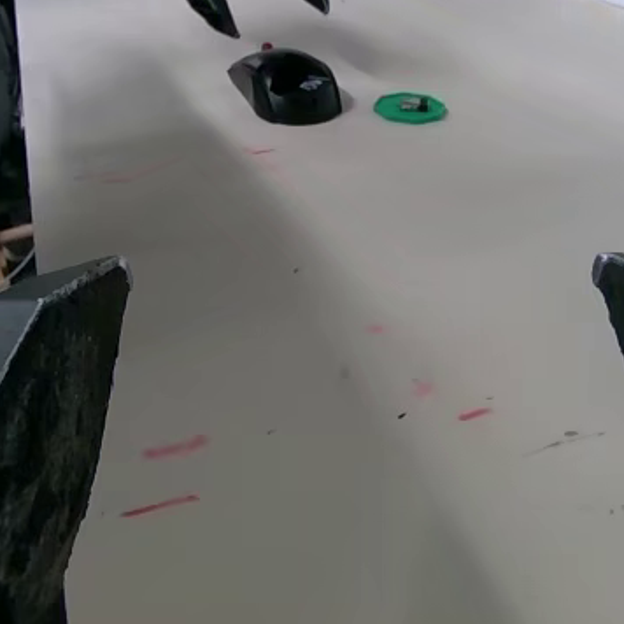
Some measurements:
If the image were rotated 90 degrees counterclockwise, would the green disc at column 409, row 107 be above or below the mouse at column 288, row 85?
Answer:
above
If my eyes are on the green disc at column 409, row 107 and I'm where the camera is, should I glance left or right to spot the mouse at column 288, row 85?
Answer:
left
